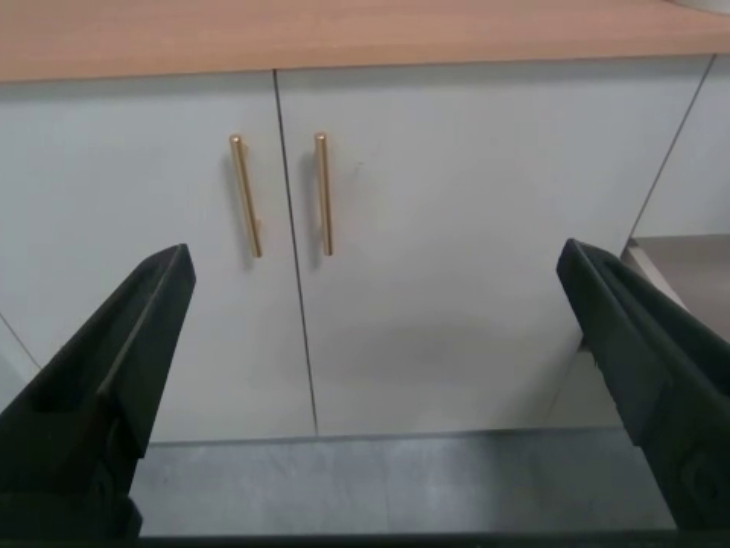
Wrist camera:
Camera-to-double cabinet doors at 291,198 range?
47.4 centimetres.
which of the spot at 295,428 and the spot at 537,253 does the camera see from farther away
The spot at 295,428.
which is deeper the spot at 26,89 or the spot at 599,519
The spot at 599,519.
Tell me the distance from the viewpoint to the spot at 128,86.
38.9 centimetres.
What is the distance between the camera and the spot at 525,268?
56.1 centimetres.
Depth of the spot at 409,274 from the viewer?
55.6 centimetres.
